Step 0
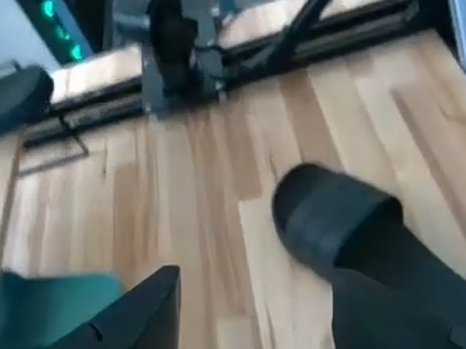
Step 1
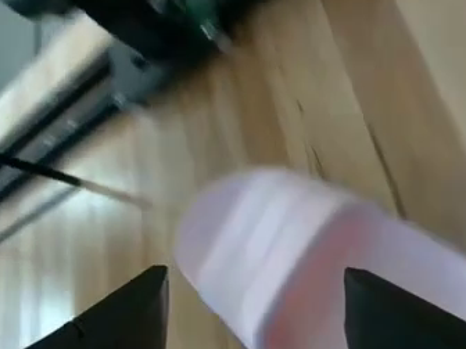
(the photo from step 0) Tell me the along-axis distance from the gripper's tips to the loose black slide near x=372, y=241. 11.9 inches
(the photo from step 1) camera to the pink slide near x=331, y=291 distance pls 9.6 inches
